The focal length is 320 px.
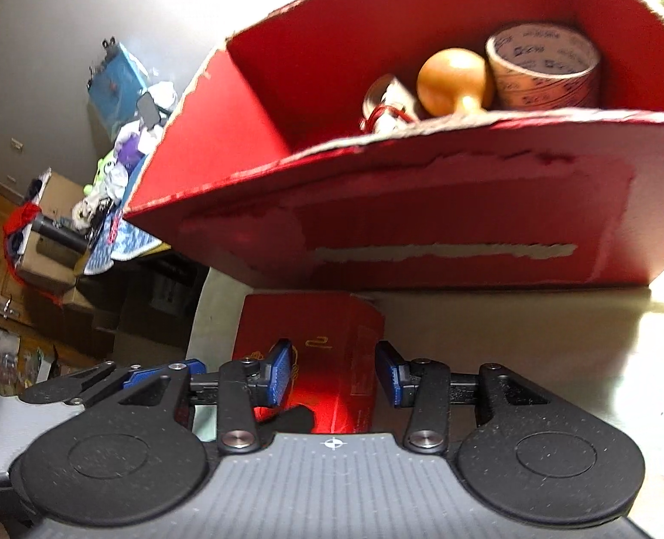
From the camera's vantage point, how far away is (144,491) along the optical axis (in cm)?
3.6

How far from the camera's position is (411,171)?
83mm

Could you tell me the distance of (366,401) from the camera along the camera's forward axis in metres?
0.166

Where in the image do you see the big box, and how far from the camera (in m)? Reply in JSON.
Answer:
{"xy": [419, 230], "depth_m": 0.114}

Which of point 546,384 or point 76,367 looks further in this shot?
point 76,367

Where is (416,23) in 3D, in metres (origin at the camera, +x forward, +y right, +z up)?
(0.183, 0.063, 0.186)

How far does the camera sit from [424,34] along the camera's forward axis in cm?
19.0

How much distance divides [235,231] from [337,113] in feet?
0.672

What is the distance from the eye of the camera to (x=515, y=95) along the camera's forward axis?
0.158 metres

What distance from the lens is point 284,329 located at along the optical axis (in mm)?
176

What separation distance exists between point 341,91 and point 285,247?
7.57 inches

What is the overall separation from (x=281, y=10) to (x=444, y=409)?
10.76 inches

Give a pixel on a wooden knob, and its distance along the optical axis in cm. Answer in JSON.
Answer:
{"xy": [453, 82], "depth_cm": 17.5}

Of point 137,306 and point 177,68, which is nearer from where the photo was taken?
point 177,68

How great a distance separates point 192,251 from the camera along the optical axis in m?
0.190

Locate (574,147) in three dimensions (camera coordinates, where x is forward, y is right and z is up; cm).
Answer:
(5.8, 6.0, 3.0)

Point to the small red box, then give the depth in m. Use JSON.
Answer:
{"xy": [325, 358], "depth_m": 0.157}

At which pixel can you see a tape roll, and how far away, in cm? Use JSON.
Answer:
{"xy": [543, 67], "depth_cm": 17.7}

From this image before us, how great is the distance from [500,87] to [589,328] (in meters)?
0.162

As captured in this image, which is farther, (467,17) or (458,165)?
(467,17)

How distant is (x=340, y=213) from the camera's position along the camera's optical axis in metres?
0.113
